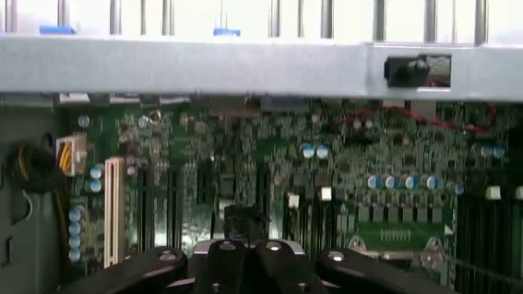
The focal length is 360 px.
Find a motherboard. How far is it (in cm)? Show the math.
Pixel: (368, 176)
Endpoints: (70, 182), (460, 194)
Apparent size = √((460 − 70)² + (194 − 182)²) = 390 px
True size ≈ 27.4 cm
Depth = focal length × true size ÷ apparent size = 360 × 27.4 ÷ 390 = 25.3 cm
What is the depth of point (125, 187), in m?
0.25
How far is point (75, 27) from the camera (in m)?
0.27
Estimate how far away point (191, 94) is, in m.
0.10
